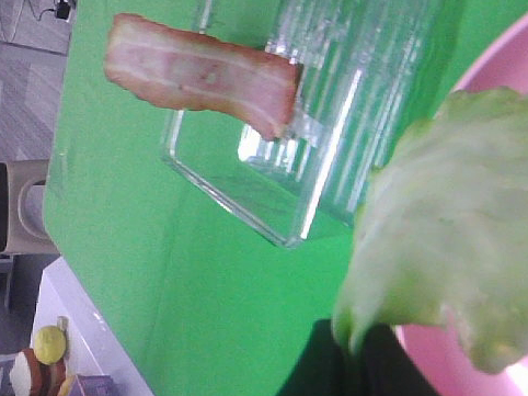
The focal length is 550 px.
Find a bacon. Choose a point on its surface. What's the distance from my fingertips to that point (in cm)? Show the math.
Where the fingertips would meet: pixel (340, 356), depth ~ 12.0 cm
Bacon: pixel (175, 69), depth ~ 30.7 cm
Forward = object depth - fingertip depth = 30.7 - 12.0 = 18.7 cm
Right of the fingertips ~ -9.2 cm
Down from the fingertips ~ -11.2 cm
Distance = sqrt(forward**2 + right**2 + down**2) = sqrt(18.7**2 + (-9.2)**2 + (-11.2)**2) = 23.7 cm
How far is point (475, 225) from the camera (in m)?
0.115
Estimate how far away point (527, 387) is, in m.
0.208
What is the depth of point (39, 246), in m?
1.723
